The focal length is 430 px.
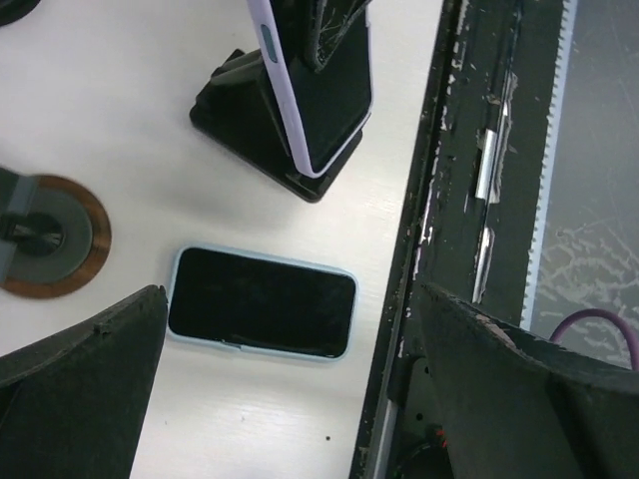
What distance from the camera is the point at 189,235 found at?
34.1cm

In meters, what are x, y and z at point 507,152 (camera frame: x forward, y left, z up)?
(0.425, -0.181, 0.084)

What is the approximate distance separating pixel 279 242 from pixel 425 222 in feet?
0.450

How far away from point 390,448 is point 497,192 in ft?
0.828

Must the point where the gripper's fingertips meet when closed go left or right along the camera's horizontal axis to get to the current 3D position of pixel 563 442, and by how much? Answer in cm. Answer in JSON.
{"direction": "right", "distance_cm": 4.9}

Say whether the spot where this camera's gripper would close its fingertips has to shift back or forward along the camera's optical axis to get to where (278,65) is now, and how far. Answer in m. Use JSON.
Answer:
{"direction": "forward", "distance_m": 0.048}

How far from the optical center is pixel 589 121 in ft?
1.499

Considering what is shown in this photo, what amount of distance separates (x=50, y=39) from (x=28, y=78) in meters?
0.036

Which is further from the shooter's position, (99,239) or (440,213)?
(440,213)

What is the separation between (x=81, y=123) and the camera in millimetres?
327

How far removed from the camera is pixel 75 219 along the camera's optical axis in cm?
31.1

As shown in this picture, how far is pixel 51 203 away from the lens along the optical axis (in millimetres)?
308

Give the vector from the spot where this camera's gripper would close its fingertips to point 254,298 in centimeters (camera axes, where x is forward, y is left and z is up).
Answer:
(19.0, 4.2, -2.8)

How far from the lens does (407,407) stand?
0.370m

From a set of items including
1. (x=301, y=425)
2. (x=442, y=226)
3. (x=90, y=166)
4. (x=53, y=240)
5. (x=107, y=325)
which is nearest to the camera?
(x=107, y=325)

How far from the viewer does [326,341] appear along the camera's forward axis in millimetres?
352

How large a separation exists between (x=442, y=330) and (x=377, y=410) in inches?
10.75

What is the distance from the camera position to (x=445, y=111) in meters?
0.415

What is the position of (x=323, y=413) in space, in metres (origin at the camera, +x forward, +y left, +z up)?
(0.357, -0.003, -0.145)

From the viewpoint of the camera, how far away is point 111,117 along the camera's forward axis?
1.094ft

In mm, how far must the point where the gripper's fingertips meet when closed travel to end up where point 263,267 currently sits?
197

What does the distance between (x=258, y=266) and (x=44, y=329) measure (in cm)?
16.5

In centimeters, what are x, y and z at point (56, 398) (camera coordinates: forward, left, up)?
(7.8, 4.9, -3.0)

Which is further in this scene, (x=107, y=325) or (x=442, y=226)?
(x=442, y=226)

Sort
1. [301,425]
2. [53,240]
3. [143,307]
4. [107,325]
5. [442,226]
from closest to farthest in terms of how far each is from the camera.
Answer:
1. [107,325]
2. [143,307]
3. [53,240]
4. [301,425]
5. [442,226]

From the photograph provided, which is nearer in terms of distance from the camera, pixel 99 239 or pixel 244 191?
pixel 99 239

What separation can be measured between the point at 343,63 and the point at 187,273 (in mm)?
192
